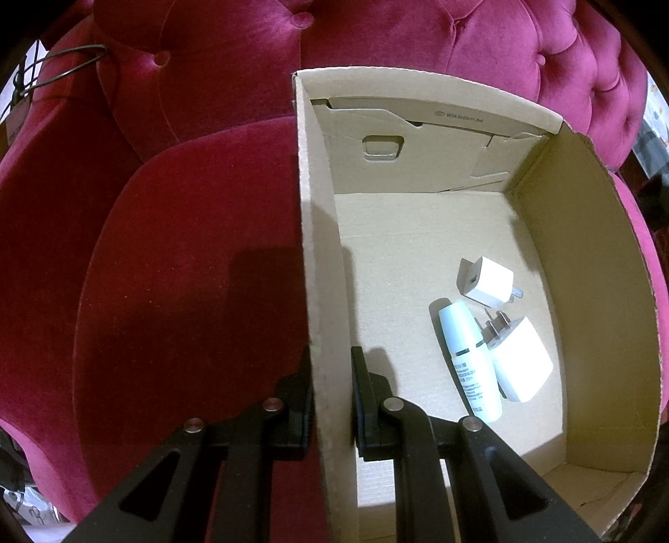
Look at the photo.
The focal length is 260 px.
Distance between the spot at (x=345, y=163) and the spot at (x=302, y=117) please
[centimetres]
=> Roughly 9.0 cm.
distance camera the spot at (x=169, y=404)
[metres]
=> Roughly 0.153 m.
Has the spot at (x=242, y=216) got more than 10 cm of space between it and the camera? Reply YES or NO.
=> YES.
